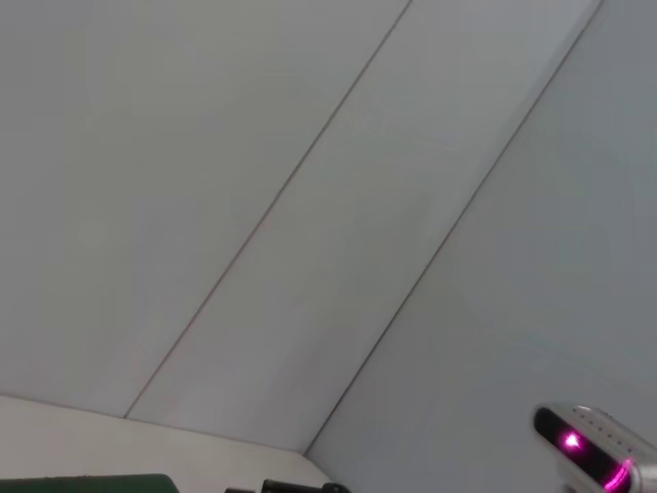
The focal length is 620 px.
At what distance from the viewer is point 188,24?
440mm

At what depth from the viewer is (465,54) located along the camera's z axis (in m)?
0.736

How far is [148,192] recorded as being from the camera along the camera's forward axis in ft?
1.575

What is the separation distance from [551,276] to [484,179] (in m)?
0.182

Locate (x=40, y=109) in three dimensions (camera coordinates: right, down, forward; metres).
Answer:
(-0.173, -0.087, 0.389)

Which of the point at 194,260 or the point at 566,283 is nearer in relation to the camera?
the point at 194,260

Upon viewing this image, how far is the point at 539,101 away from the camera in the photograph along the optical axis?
0.943 metres

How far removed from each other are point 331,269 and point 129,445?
30.0cm

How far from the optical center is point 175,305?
1.839 feet

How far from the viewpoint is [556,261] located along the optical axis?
849 millimetres

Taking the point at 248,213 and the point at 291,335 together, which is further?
the point at 291,335

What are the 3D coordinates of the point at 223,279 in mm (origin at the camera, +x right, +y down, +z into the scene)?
(-94, 29, 594)

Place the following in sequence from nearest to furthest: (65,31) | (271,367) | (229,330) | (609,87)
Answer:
(65,31), (229,330), (271,367), (609,87)

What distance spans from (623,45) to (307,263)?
593 mm

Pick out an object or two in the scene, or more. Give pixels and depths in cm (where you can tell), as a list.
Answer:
- case (104,481)
- white tiled wall (309,205): 64.3 cm

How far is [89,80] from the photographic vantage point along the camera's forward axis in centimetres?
40.5

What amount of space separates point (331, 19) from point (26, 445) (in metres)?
0.407

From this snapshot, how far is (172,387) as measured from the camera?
0.610m
